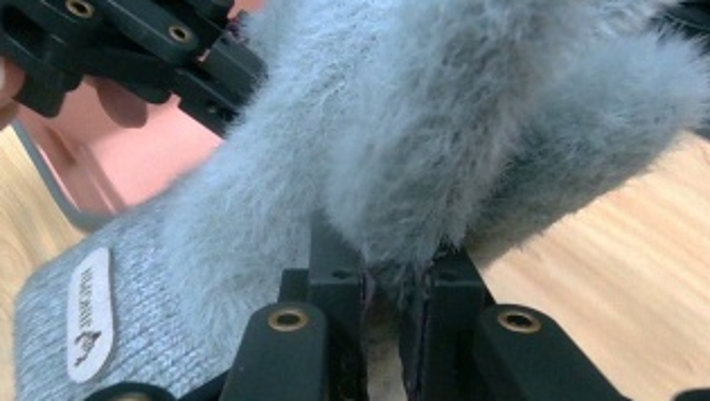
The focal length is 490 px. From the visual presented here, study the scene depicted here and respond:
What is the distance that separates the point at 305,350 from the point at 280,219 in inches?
1.92

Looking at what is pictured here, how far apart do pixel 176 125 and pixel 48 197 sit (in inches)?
4.59

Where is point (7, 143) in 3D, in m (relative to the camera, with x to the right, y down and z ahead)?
(-0.297, -0.050, 0.401)

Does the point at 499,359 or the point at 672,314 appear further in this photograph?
the point at 672,314

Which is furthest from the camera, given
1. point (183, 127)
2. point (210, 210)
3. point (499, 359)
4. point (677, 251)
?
point (183, 127)

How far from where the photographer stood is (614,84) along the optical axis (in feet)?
0.288

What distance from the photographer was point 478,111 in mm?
80

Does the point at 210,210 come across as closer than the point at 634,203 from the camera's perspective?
Yes

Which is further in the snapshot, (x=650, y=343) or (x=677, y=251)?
(x=677, y=251)

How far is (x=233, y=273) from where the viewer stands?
0.374ft

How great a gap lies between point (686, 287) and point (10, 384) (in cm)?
41.4

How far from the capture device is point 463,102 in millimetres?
79

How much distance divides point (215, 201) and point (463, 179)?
61 mm

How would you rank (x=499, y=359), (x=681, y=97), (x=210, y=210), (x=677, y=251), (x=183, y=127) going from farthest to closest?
(x=183, y=127)
(x=677, y=251)
(x=210, y=210)
(x=681, y=97)
(x=499, y=359)

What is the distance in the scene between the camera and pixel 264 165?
10.9 cm

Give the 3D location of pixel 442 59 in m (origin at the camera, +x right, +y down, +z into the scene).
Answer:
(0.013, -0.021, 0.076)

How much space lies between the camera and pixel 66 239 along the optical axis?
334 millimetres

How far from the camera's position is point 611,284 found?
31.6 centimetres

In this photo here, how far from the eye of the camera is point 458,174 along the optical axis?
0.278 ft

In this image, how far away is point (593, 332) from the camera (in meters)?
0.294

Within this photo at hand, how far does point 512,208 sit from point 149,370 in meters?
0.090

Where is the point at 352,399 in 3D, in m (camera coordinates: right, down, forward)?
(0.000, 0.034, 0.082)

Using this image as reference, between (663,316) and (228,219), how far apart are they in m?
0.292
